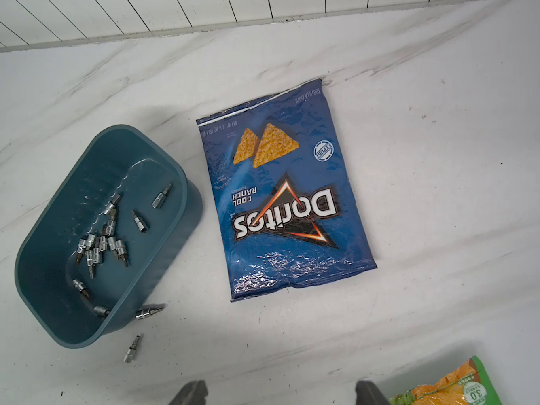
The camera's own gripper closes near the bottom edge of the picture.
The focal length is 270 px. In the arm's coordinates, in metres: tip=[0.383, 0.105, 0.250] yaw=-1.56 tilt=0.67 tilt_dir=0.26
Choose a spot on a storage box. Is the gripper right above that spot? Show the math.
Storage box: at (40, 268)
Spot straight below the gripper: (320, 326)
Gap right in the image ≈ -0.372 m
Gap up in the image ≈ 0.063 m
Image right, in the arm's axes = (cos(yaw), sin(yaw)) = (cos(-1.56), sin(-1.56)) = (0.011, -1.000)
Image up, in the arm's axes = (-sin(yaw), cos(yaw)) = (1.000, 0.011)
Move = gap right × image right + gap up × image up = -0.372 × (0.011, -1.000) + 0.063 × (1.000, 0.011) = (0.059, 0.373) m
New position = tip + move = (0.383, 0.105) + (0.059, 0.373) = (0.442, 0.478) m
Length of the move = √(0.059² + 0.373²) = 0.378 m
Lined up (within 0.02 m)? 0.378 ≥ 0.02, so no
